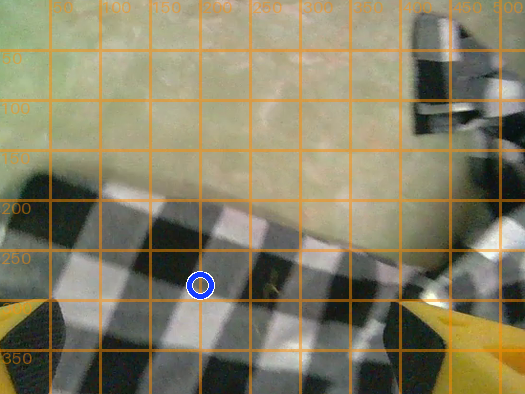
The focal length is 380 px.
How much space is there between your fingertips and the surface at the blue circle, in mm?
From the fingertips, the distance to the surface at the blue circle comes to 165 mm.
